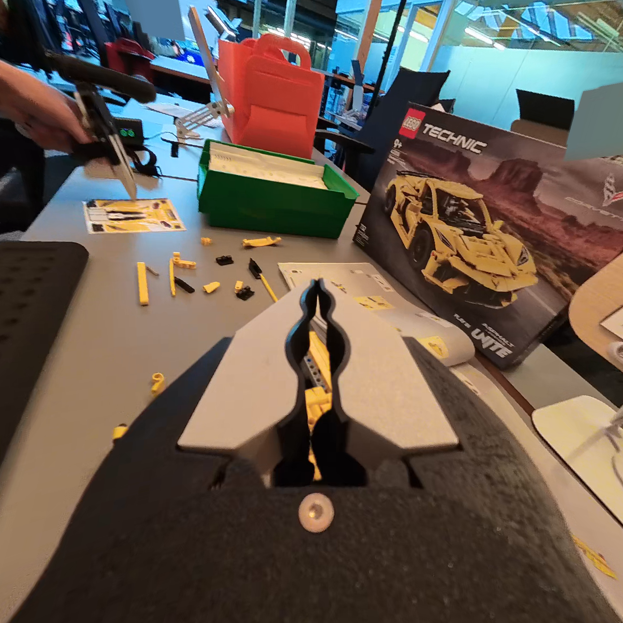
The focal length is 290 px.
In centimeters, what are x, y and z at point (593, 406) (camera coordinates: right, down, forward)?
(39.0, 13.1, 38.7)

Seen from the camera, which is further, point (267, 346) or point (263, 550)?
point (267, 346)

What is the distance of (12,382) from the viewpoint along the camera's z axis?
0.233 meters

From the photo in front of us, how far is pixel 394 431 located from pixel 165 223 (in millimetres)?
551

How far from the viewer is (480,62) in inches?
162.05

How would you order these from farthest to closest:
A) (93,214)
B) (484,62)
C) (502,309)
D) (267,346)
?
1. (484,62)
2. (93,214)
3. (502,309)
4. (267,346)

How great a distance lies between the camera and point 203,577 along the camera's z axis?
4.3 centimetres

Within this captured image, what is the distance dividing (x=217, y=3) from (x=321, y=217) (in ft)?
22.135

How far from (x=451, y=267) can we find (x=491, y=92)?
5177 mm

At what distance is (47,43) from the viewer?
2.997 metres

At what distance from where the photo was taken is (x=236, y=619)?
0.129 ft

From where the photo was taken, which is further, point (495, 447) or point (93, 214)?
point (93, 214)

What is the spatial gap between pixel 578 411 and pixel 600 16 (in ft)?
16.047

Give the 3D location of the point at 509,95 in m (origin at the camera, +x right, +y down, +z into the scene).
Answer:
(2.637, -2.877, 3.773)

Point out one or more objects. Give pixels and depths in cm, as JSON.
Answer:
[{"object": "orange bag", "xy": [271, 97], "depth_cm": 90.2}, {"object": "open instruction booklet", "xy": [369, 295], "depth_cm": 47.8}, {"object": "green bin", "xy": [275, 205], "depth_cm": 53.8}, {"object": "yellow lego assembly", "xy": [318, 356], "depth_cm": 28.6}]

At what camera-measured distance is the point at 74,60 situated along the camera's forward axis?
42.0 cm

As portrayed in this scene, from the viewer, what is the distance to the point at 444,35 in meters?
4.655

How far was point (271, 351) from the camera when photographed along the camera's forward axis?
90 mm
